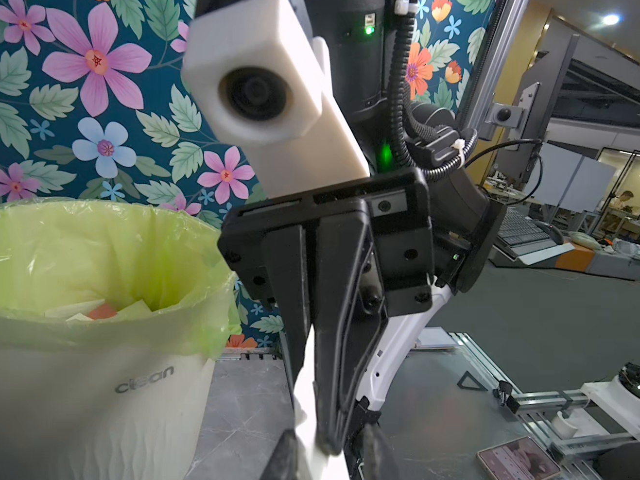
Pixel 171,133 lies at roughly 57.4 centimetres from the camera.
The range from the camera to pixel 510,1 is 60.2 centimetres.
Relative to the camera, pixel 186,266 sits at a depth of 46.9 centimetres.
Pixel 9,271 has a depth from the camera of 38.3 centimetres.
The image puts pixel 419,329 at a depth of 45.0 centimetres.
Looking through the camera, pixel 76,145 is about 55.1 centimetres away.
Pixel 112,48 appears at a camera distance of 51.7 centimetres.
